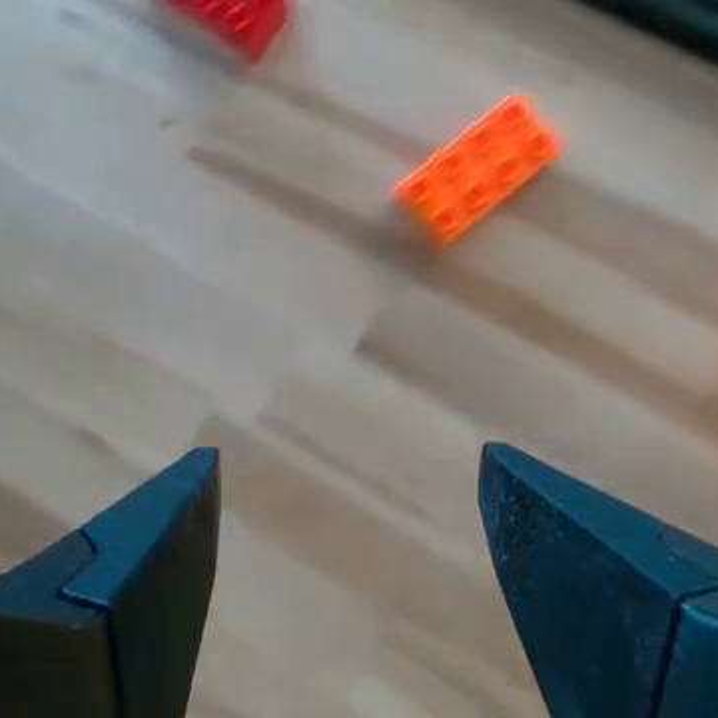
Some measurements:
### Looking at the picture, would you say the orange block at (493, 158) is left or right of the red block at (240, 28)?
right

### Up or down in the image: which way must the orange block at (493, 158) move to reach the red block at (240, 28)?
up

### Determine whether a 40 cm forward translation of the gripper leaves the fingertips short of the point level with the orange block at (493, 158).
nope

